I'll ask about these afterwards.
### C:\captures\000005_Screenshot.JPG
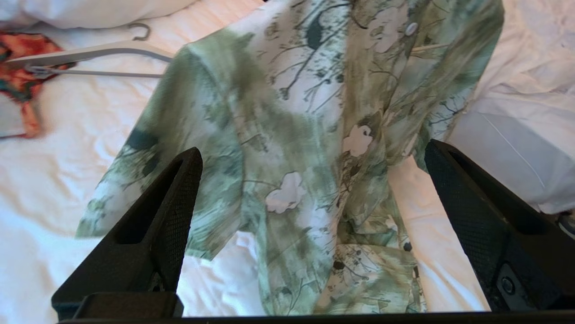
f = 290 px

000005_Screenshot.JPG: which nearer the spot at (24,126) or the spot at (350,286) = The spot at (350,286)
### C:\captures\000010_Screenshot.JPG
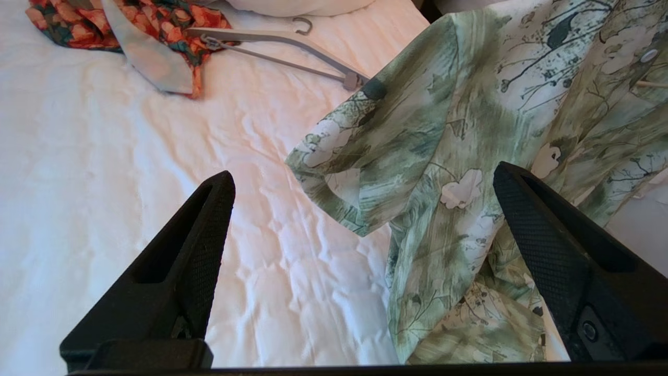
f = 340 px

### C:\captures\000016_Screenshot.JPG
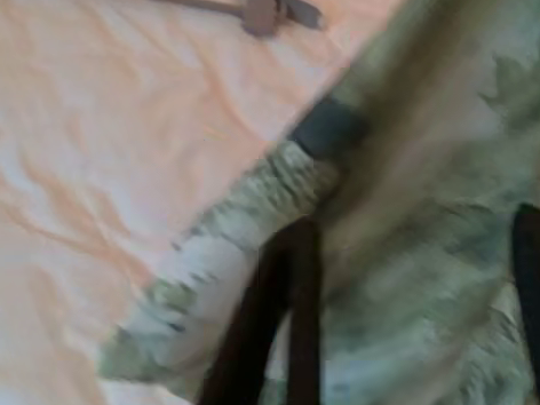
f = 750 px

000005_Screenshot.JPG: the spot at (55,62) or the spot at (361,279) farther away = The spot at (55,62)
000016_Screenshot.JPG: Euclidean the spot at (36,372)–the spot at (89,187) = 153 mm
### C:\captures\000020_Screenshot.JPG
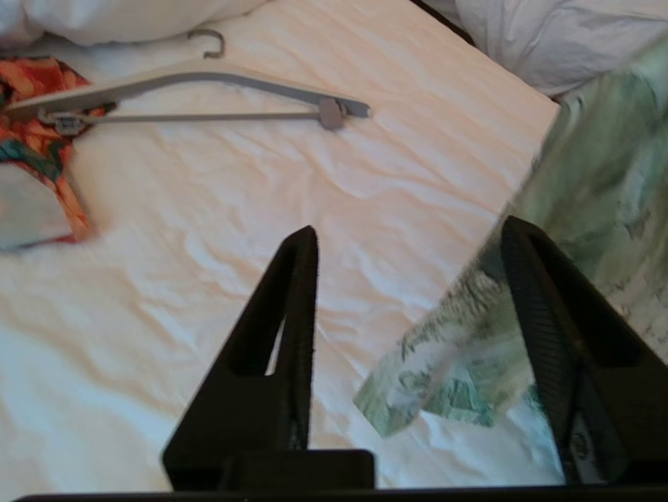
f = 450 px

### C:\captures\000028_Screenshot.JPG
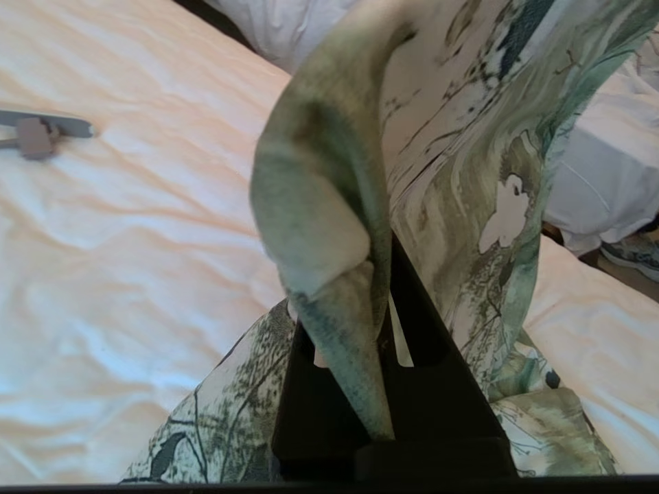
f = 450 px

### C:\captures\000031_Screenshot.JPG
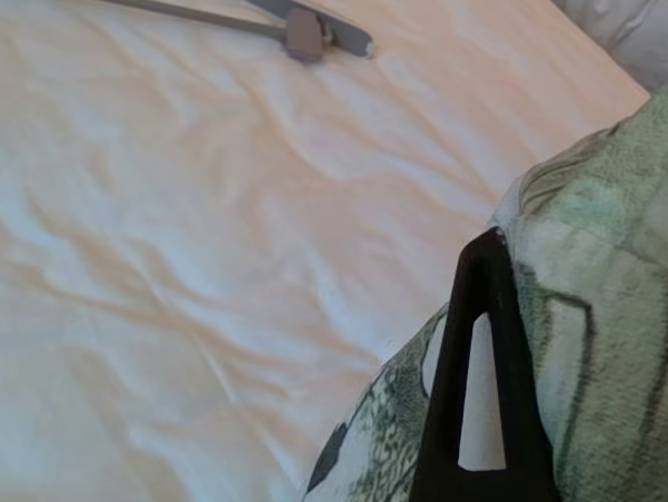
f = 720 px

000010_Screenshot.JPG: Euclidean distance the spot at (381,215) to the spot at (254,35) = 643 mm
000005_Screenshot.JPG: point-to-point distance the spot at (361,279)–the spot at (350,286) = 21 mm
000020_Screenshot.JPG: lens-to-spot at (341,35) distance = 760 mm
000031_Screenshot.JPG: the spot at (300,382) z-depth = 409 mm
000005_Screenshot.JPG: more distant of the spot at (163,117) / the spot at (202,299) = The spot at (202,299)
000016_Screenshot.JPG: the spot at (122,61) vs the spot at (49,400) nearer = The spot at (49,400)
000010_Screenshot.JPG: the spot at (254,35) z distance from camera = 794 mm
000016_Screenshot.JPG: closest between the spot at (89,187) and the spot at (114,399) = The spot at (114,399)
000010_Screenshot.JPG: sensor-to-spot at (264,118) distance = 668 mm
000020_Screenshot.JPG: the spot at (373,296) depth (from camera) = 472 mm
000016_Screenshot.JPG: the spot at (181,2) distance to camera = 709 mm
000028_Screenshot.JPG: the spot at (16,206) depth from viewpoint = 404 mm
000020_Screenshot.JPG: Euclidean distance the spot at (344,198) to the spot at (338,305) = 145 mm
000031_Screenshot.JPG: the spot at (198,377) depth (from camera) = 396 mm
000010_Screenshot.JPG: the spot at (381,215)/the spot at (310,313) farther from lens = The spot at (310,313)
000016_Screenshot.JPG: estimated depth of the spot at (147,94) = 637 mm
